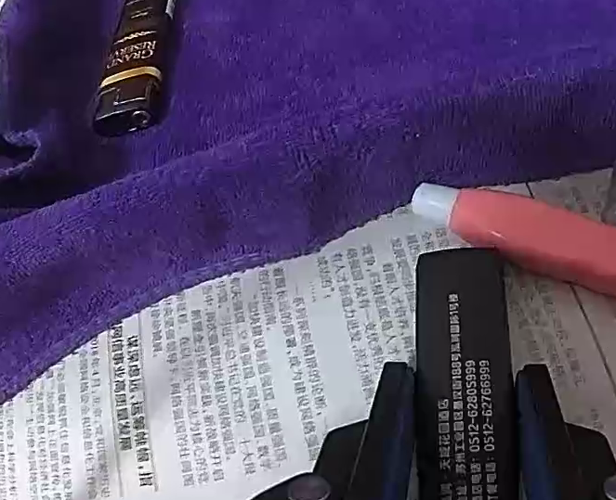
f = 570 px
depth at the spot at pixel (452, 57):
6.7 inches
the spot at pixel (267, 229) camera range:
5.4 inches
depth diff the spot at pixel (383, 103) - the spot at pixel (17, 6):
-2.6 inches
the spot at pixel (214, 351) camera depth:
5.6 inches
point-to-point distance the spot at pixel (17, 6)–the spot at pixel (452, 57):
6.6 inches
